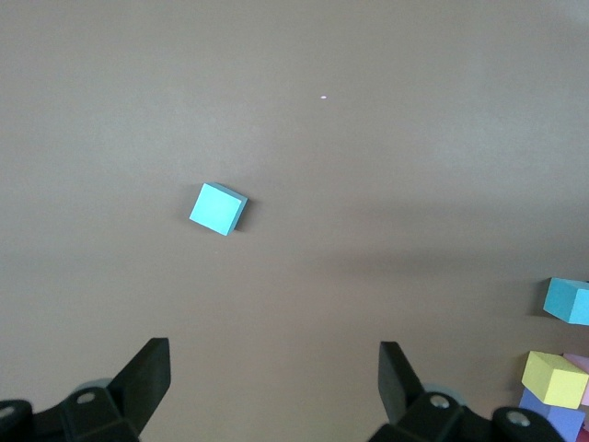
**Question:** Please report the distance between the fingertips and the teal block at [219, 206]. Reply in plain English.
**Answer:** The teal block at [219, 206] lies roughly 39.4 cm from the fingertips.

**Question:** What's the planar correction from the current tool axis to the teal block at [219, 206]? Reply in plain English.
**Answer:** The alignment correction needed for the teal block at [219, 206] in the tool frame is 10.7 cm left and 5.7 cm up.

